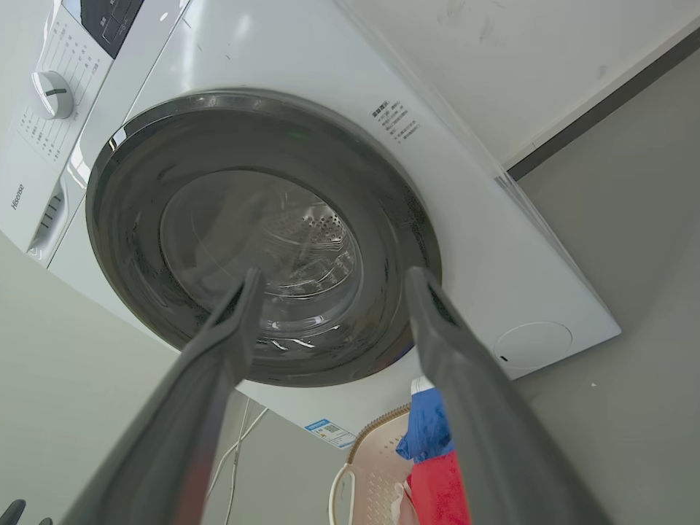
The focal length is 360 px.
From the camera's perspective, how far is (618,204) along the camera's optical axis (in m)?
0.737

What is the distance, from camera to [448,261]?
1.617ft

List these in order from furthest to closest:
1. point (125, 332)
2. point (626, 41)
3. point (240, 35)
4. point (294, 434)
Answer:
point (125, 332) → point (294, 434) → point (626, 41) → point (240, 35)

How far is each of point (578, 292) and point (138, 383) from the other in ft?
4.391

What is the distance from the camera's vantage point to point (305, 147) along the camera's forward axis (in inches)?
14.77

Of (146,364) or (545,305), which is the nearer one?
(545,305)

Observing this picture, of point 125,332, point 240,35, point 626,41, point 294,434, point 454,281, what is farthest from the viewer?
point 125,332

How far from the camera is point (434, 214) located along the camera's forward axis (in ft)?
1.482

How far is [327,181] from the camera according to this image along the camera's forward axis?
41.0 centimetres

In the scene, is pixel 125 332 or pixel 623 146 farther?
pixel 125 332

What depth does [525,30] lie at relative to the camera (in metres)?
0.826

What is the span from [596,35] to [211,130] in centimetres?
91.9

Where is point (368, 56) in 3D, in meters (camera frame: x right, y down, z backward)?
(0.018, -0.204, -0.353)

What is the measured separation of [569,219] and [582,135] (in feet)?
0.963

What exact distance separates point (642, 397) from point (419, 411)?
309mm

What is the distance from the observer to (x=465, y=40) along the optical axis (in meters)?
0.846

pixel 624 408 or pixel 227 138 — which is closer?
pixel 227 138

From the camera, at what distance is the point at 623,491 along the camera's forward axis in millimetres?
461

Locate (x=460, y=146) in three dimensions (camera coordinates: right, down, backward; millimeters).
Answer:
(120, -128, -399)

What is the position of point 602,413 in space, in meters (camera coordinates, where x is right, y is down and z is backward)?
(0.368, 0.221, -0.536)

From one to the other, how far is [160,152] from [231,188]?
98 millimetres

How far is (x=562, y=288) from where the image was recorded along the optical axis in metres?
0.509

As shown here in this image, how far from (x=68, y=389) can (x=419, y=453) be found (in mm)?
1153
